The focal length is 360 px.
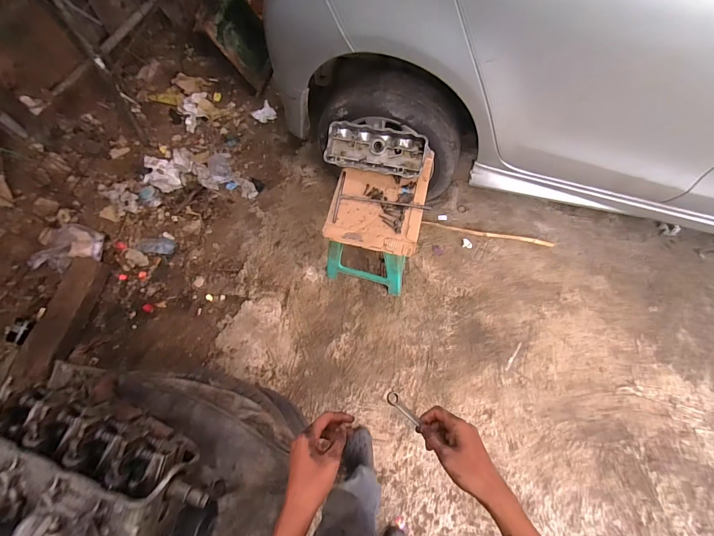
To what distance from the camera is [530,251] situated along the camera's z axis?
1540mm

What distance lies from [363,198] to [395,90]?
39.8 centimetres

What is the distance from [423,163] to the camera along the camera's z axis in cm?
115.0

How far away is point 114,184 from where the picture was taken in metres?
1.500

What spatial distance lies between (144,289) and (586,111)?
1669 mm

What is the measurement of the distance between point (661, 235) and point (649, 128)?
31.00 inches

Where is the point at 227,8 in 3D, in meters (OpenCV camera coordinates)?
(-0.561, -1.133, 1.577)

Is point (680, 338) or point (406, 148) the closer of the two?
point (406, 148)

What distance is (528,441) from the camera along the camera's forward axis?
4.164ft

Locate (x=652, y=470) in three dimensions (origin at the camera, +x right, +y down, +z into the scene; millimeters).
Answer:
(1029, 702, 1217)

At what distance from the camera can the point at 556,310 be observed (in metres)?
1.452

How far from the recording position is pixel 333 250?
134.4 cm

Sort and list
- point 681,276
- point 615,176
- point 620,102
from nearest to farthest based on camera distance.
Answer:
1. point 620,102
2. point 615,176
3. point 681,276

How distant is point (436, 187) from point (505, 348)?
2.289ft

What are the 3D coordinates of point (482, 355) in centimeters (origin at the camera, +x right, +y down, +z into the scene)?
(49.9, 34.4, 139.9)

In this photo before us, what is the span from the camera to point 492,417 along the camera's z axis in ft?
4.276

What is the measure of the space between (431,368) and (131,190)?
1.413 m

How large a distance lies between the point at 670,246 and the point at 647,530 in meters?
1.128

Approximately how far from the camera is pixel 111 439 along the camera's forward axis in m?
0.564

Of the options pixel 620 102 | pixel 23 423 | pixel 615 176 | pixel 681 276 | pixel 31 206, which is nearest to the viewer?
pixel 23 423

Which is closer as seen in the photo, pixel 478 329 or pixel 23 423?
pixel 23 423

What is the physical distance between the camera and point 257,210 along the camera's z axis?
5.286 feet
